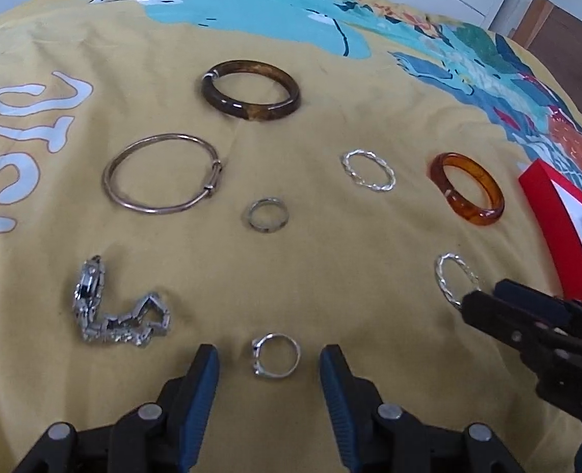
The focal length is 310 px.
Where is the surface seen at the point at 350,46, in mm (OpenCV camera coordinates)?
(82, -253, 355)

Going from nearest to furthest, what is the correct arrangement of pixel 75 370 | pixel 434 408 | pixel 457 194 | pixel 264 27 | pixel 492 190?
pixel 75 370, pixel 434 408, pixel 457 194, pixel 492 190, pixel 264 27

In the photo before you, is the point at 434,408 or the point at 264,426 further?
the point at 434,408

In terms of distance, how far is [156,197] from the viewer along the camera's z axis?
0.488 ft

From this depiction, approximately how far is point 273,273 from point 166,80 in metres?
0.182

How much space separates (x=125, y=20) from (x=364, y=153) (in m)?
0.328

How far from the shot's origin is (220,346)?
0.113 m

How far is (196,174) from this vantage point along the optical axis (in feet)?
0.540

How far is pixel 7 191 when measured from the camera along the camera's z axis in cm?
11.7

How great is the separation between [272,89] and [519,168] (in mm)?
293

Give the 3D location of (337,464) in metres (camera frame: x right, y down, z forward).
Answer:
(0.019, 0.084, 0.094)

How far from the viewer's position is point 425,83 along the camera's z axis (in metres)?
0.346

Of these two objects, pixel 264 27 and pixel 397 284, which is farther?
pixel 264 27

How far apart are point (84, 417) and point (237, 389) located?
0.193 feet

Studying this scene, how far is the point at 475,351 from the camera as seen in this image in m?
0.143

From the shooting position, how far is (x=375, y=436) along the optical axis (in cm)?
6.7

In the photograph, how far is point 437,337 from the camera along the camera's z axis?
0.141m

